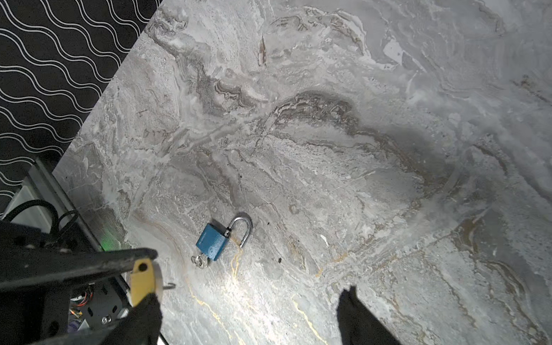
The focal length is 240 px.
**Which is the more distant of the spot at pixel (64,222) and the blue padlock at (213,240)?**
the spot at pixel (64,222)

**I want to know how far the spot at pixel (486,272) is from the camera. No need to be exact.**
26 cm

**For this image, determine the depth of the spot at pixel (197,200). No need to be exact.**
35 cm

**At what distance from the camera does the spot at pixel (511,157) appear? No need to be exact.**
28 cm

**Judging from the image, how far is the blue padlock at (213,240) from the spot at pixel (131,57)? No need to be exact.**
41 cm

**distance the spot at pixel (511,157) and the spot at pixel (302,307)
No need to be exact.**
27 cm

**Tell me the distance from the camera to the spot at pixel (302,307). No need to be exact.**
29 cm

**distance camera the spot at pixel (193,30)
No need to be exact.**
44 cm

